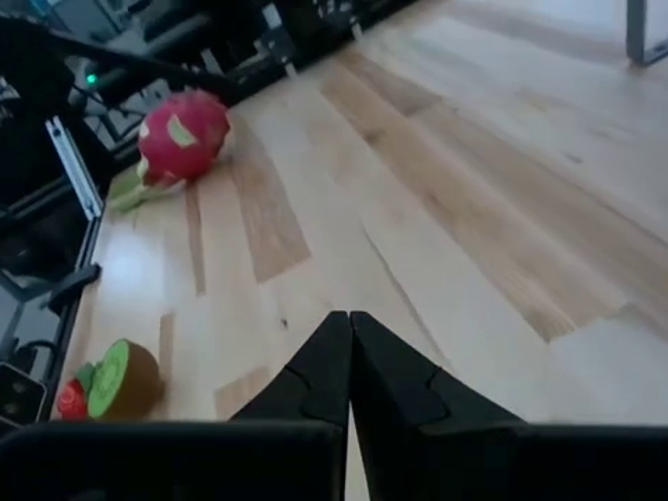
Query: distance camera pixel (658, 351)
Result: Around 197 millimeters.
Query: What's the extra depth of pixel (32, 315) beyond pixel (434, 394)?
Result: Around 2321 millimeters.
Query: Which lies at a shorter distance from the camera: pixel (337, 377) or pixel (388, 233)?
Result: Pixel (337, 377).
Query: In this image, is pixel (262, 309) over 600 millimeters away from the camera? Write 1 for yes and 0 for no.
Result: 0
